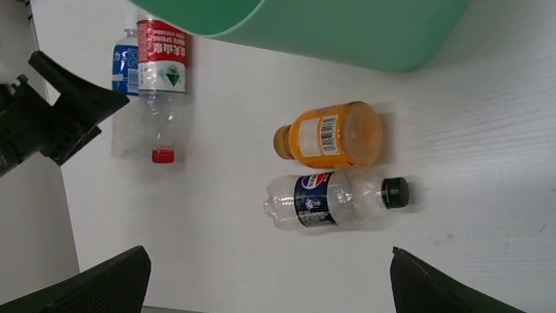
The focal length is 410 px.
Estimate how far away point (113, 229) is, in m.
0.768
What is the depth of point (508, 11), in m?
0.342
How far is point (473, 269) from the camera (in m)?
0.390
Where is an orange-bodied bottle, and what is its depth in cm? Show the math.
Location: (333, 137)
Opposite edges: (325, 107), (330, 167)
Size in pixels = sqrt((330 - 325)^2 + (167 - 107)^2) = 60 px
Real size: about 5.9 cm
Depth = focal length * real size / size in pixels = 410 * 5.9 / 60 = 40.3 cm
